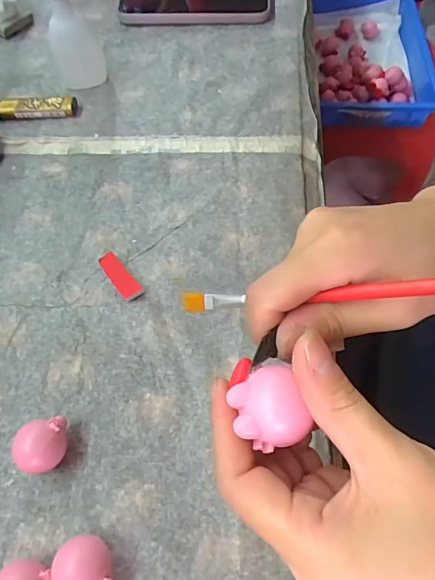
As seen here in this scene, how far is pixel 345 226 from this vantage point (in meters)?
0.163

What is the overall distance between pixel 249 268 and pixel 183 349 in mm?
77

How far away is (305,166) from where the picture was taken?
349 mm

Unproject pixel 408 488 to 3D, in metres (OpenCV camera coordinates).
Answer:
(0.058, 0.061, 0.128)

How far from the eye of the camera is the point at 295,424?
147 millimetres

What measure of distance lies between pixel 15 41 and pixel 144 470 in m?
0.465

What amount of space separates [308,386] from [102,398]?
16.5 cm

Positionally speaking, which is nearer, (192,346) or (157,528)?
(157,528)

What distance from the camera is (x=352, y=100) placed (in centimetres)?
73.6

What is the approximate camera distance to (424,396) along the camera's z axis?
0.271 metres

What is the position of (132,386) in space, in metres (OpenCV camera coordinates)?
(-0.055, 0.062, 0.267)

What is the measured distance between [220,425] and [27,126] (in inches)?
13.97

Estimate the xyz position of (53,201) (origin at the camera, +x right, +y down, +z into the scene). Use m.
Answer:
(-0.136, -0.074, 0.341)

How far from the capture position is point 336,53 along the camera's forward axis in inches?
32.84

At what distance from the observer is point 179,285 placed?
0.975 feet

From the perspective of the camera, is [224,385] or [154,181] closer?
[224,385]

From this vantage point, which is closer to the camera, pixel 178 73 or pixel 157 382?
pixel 157 382

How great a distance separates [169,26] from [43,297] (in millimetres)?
330

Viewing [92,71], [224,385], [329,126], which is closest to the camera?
[224,385]

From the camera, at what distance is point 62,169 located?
1.168ft

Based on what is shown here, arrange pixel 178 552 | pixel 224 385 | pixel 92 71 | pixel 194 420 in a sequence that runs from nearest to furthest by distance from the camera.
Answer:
pixel 224 385 < pixel 178 552 < pixel 194 420 < pixel 92 71

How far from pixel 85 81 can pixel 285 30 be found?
210 mm

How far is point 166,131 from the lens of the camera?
0.371m
